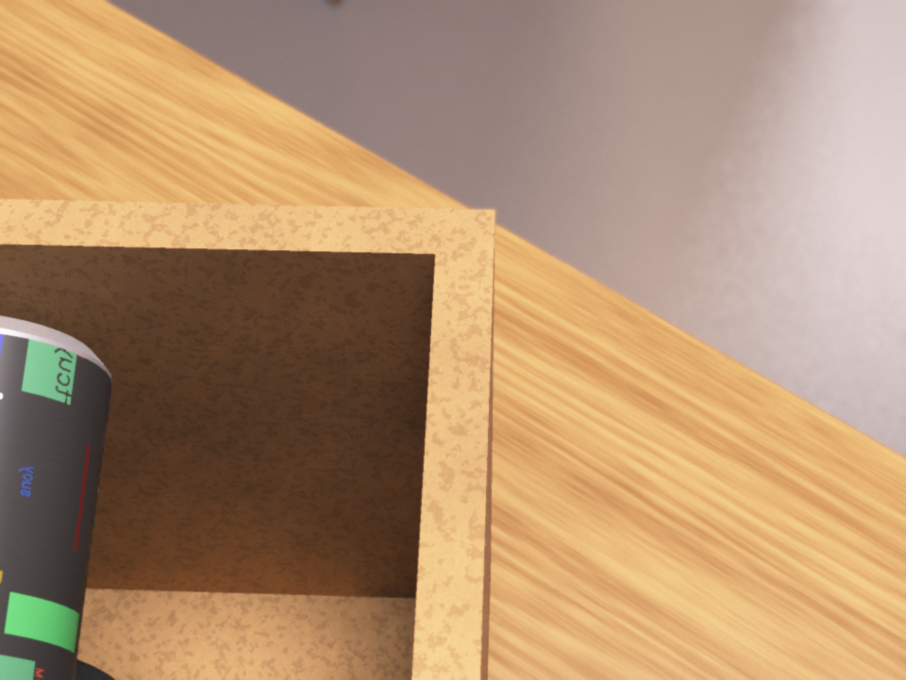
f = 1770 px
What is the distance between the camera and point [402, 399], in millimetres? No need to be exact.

From where the picture was taken, point [402, 399] is about 433 millimetres away.

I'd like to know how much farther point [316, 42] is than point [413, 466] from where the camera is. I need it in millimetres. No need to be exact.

Relative to the camera, point [316, 42] is deeper than point [413, 466] by 1087 millimetres.

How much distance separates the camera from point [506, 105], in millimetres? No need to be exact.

In camera coordinates, point [506, 105] has a depth of 1502 millimetres.

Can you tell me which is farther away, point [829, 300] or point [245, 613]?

Of the pair point [829, 300] and point [245, 613], the one farther out is point [829, 300].

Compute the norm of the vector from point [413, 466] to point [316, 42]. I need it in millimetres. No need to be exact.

The direct distance between point [413, 466] and point [316, 42] works out to 1131 millimetres.

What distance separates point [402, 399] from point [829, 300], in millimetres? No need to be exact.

The estimated distance from point [829, 300] to point [402, 399] is 998 millimetres.

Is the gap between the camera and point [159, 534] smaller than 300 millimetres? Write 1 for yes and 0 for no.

0

